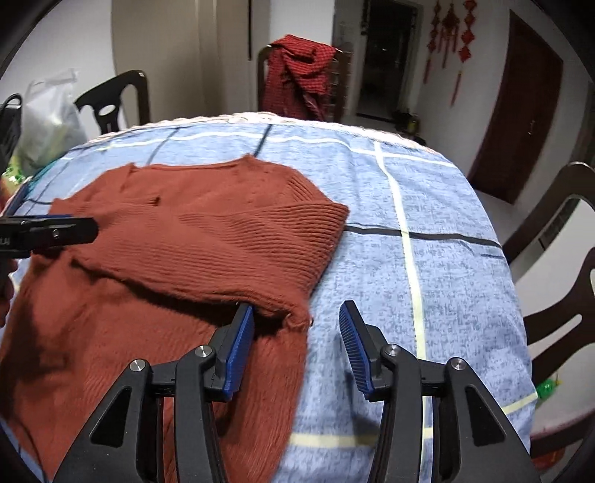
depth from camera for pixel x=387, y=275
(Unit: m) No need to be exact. 0.16 m
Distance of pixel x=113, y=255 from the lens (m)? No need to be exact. 0.14 m
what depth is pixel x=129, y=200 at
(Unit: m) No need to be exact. 0.20 m
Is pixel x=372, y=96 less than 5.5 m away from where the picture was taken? Yes
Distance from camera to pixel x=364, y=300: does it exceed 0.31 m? No
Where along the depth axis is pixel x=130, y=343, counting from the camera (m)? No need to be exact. 0.11 m
